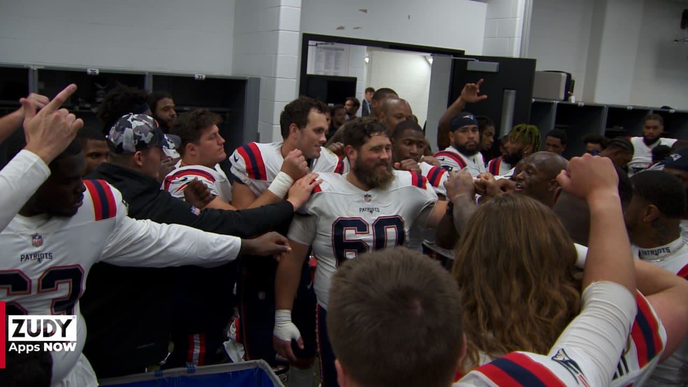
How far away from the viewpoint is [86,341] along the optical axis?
6.31 feet

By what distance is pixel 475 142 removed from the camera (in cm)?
438

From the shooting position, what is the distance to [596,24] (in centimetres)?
854

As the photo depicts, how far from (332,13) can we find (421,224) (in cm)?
435

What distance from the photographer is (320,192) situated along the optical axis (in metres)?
2.53

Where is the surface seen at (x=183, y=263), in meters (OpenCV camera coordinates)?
(-0.61, 0.26, 2.02)

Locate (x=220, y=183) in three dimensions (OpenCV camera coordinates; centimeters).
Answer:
(-71, -6, 309)

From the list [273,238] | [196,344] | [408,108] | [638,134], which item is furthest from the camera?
[638,134]

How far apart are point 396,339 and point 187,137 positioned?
2.55 m

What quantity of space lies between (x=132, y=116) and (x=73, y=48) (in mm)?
3977

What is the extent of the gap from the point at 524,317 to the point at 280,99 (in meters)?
4.64

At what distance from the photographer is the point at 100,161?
9.25ft

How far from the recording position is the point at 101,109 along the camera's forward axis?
3674 mm

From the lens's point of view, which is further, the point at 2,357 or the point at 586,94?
the point at 586,94

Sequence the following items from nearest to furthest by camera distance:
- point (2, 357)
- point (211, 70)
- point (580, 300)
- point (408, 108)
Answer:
point (580, 300) < point (2, 357) < point (408, 108) < point (211, 70)

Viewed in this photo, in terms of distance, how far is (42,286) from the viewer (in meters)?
1.59

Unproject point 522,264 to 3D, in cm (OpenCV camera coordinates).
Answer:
(44, 18, 132)

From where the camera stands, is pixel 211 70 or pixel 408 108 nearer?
pixel 408 108

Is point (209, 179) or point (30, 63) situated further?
point (30, 63)

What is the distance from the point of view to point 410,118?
4598 millimetres

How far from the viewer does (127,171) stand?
207 cm

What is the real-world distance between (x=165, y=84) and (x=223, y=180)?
329cm

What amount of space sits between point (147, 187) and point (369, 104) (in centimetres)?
634
